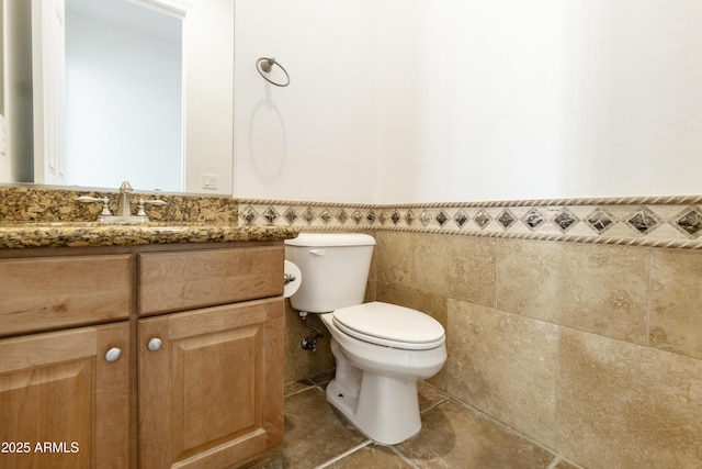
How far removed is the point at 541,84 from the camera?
1.16m

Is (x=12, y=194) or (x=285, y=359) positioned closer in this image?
(x=12, y=194)

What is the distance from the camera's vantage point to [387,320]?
4.06 ft

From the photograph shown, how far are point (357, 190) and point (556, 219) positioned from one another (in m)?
0.97

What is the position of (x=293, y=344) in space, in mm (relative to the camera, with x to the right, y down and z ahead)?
(-287, 547, 1577)

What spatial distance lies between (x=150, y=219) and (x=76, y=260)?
60cm

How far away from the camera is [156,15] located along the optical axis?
1.28 meters

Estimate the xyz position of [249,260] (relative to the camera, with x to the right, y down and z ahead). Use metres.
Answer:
(-0.29, 0.07, 0.90)

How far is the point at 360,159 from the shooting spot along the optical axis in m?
1.78

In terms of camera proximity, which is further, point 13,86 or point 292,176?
point 292,176

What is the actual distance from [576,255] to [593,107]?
489mm

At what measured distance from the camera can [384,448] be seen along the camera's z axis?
1.16 metres

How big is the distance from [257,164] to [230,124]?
0.64 ft

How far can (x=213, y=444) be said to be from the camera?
0.86m

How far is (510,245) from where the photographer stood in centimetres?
125

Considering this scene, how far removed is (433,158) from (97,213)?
1.40 m

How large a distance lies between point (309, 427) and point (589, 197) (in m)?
1.33

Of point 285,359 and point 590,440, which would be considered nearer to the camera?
point 590,440

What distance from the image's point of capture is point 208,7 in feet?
4.37

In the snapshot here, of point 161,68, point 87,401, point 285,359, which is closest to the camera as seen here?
point 87,401

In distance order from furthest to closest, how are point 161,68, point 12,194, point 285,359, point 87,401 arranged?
point 285,359
point 161,68
point 12,194
point 87,401

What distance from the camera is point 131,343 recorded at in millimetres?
740

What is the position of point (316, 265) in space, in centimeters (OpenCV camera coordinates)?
(-15, 14, 139)
